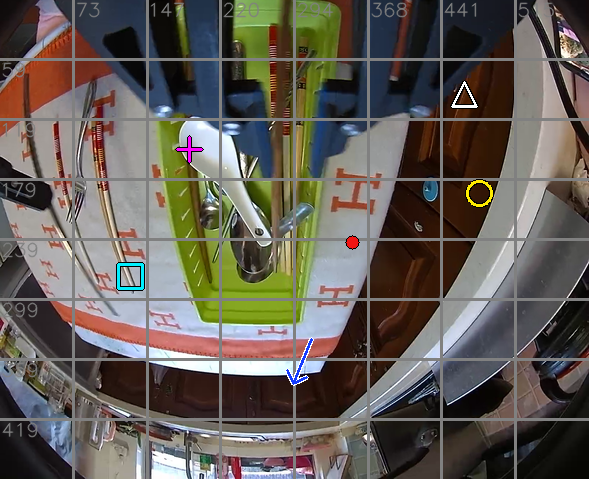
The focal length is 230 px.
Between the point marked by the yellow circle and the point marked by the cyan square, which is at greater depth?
point marked by the cyan square
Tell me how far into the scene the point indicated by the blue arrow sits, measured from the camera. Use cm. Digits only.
77.1
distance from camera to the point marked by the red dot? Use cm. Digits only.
24.8
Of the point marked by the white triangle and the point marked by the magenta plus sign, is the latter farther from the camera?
Nope
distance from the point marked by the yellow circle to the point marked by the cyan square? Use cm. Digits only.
46.1
